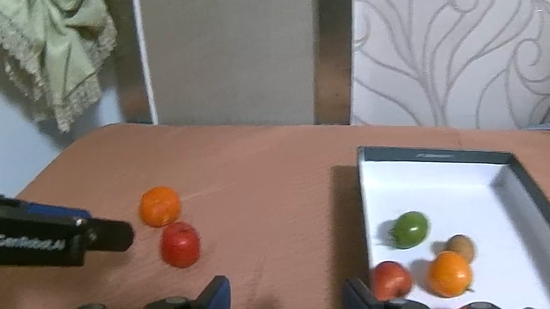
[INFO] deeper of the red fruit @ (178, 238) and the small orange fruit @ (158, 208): small orange fruit
